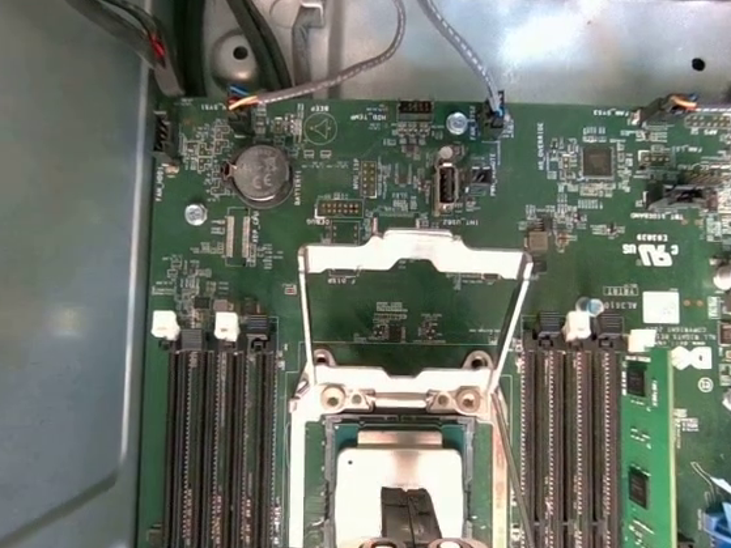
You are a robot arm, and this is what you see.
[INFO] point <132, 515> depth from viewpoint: 0.177 m.
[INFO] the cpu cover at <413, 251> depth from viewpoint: 0.132 m.
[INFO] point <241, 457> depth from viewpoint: 0.177 m.
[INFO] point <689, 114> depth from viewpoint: 0.191 m.
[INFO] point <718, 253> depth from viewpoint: 0.185 m.
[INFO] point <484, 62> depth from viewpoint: 0.210 m.
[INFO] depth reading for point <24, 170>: 0.125 m.
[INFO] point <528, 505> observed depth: 0.174 m.
